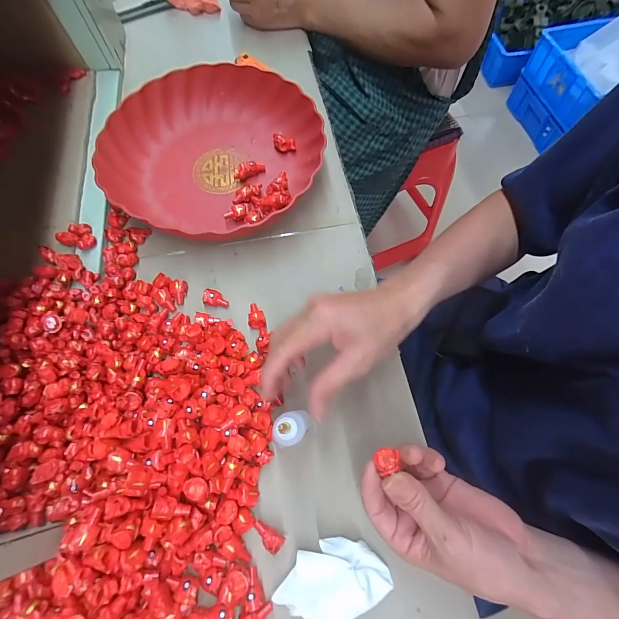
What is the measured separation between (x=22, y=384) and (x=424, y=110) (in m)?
0.670

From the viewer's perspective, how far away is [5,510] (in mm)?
246

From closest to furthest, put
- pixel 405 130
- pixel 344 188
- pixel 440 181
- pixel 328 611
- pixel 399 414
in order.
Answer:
1. pixel 328 611
2. pixel 399 414
3. pixel 344 188
4. pixel 405 130
5. pixel 440 181

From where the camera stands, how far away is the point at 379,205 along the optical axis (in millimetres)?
788

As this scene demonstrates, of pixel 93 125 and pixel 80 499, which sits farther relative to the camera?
pixel 93 125

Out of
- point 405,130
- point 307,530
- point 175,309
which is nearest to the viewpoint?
point 307,530

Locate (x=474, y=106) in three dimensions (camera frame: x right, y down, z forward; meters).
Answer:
(0.713, -0.876, 1.439)

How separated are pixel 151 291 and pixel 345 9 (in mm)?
464

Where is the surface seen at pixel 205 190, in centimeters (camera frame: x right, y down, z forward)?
(-12.4, -14.1, 39.6)

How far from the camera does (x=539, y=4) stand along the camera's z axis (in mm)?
1331

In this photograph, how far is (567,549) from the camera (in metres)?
0.231

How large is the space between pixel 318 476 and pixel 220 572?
0.099 meters

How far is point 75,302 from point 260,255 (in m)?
0.188

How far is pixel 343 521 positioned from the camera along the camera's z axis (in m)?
0.272

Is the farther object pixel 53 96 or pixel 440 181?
pixel 440 181

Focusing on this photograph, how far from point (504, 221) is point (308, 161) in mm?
222

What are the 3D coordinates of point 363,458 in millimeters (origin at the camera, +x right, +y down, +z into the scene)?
(47, 131, 293)

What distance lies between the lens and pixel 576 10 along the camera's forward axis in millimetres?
1258

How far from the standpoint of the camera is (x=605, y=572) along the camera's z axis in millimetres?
225

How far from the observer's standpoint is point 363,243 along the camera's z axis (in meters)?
0.371

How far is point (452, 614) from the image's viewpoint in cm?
24.3

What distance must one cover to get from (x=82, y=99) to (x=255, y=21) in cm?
27.5

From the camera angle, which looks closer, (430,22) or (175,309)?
(175,309)
